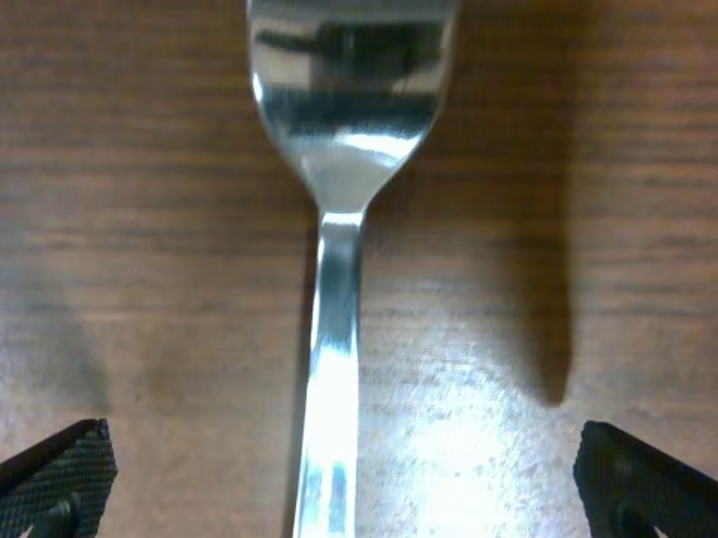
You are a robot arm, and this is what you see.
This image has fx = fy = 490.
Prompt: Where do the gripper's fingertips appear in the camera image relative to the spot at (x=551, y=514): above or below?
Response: Above.

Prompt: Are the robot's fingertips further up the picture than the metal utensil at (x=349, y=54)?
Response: No.

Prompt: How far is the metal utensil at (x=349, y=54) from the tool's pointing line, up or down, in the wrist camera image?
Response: 0.070 m up.

